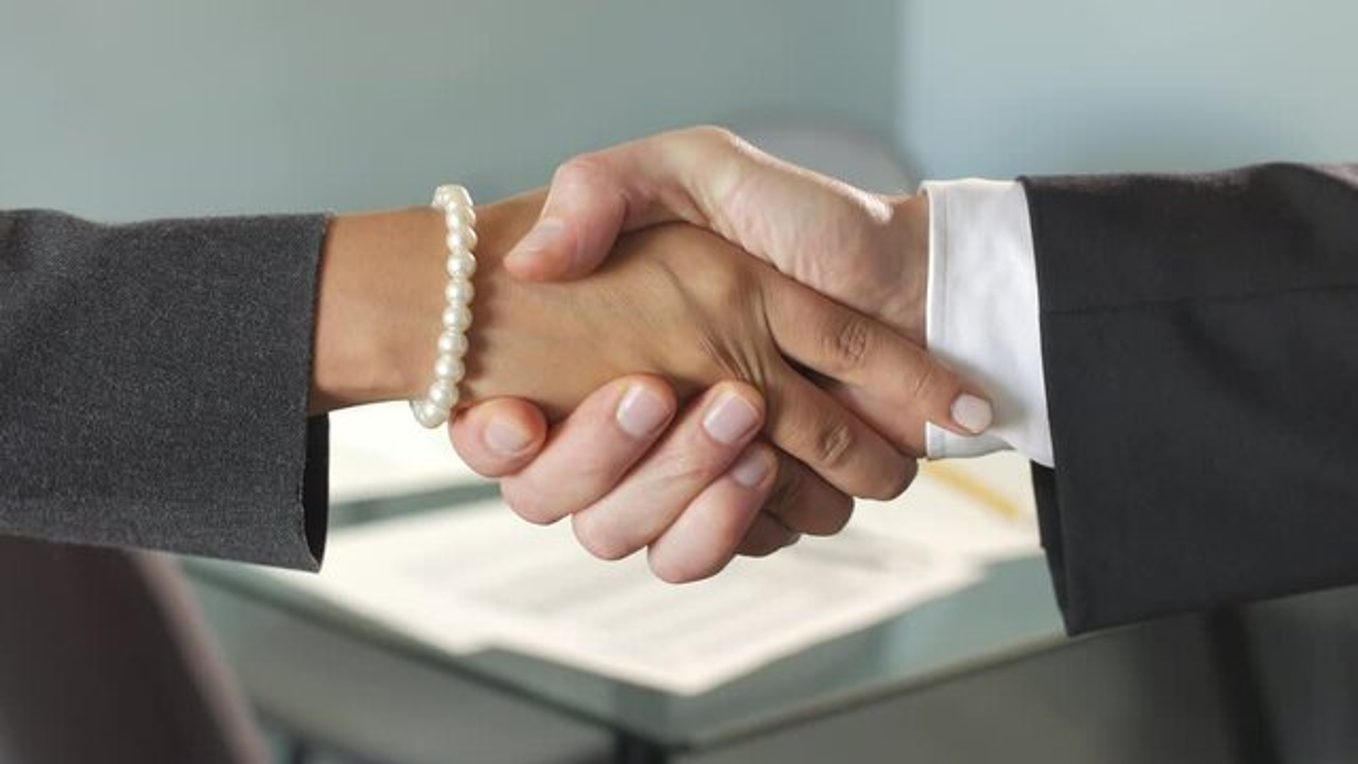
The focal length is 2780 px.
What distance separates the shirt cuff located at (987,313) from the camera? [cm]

80.1 centimeters

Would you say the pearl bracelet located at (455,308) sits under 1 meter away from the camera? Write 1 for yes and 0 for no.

1

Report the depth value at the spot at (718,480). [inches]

32.1 inches

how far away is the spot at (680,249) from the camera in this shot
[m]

0.818 meters

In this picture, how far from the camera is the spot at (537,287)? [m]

0.800 meters

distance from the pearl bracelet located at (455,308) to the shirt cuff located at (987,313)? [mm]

153 millimeters

